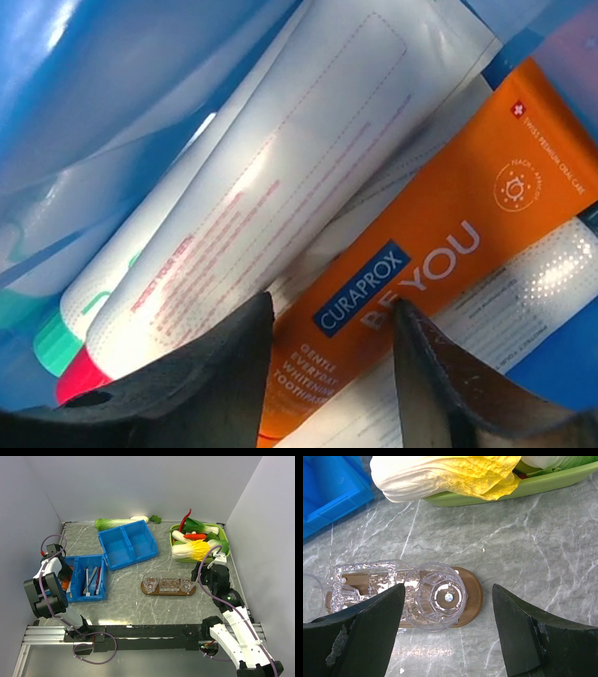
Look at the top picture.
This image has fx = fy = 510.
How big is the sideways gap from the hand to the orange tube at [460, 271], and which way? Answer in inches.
right by 1.4
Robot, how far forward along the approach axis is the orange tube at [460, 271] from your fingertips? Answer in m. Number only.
0.005
